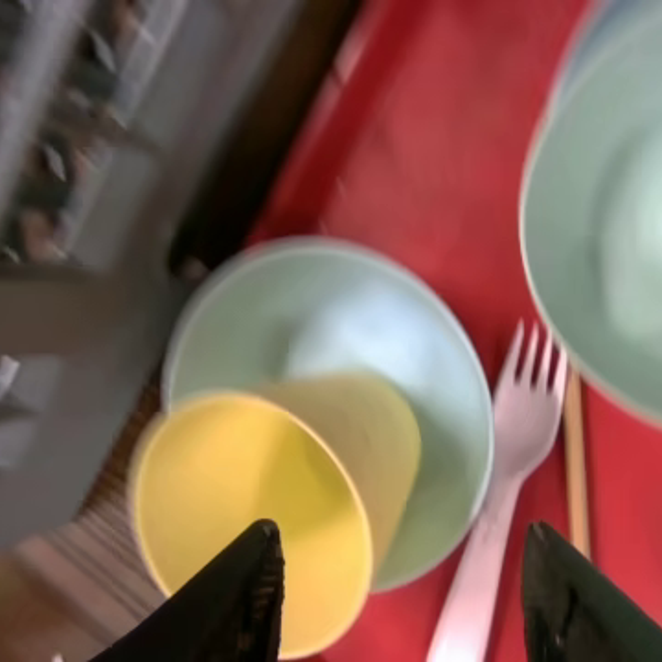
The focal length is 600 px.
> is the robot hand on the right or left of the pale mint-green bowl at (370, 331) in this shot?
Right
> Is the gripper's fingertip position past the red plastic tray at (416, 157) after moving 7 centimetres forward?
No
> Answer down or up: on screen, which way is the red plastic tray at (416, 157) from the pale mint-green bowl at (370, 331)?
Up
